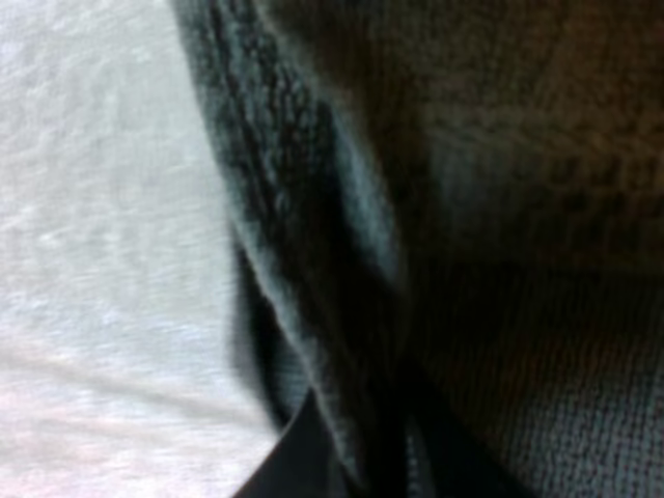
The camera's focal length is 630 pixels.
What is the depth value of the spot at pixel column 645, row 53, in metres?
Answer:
0.124 metres
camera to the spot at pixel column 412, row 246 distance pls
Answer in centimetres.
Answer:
14.3 centimetres
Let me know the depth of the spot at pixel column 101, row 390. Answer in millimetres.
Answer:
216 millimetres
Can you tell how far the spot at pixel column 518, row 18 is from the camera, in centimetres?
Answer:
12.5 centimetres
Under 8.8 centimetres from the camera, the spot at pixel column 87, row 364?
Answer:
no
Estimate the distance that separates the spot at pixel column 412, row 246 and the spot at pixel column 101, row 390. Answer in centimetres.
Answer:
13.1 centimetres
